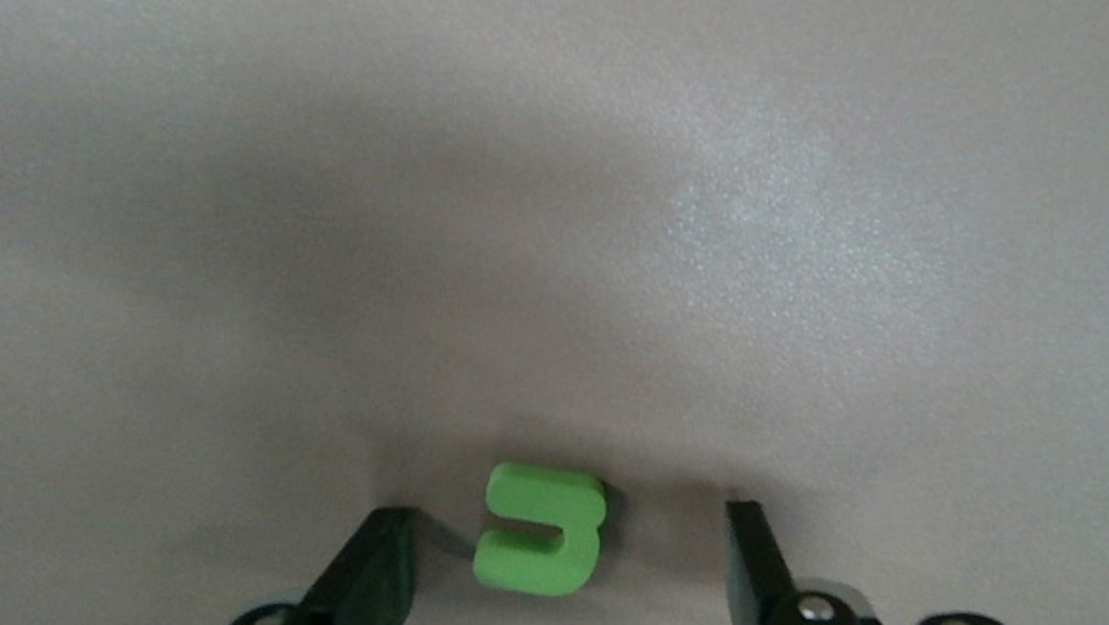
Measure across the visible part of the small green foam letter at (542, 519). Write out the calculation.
Physical span ≈ 2.5 cm
Endpoints: (529, 594), (551, 471)
Apparent span = sqrt((551 - 529)^2 + (594 - 471)^2) = 125 px
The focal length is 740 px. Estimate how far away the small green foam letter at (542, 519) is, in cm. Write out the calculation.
Depth = focal length * physical span / apparent span = 740 * 2.5 / 125 = 14.8 cm
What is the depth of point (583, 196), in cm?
14.7
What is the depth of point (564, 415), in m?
0.150
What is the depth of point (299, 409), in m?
0.146
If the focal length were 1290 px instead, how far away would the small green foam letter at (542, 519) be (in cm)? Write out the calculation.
Depth = focal length * physical span / apparent span = 1290 * 2.5 / 125 = 25.8 cm
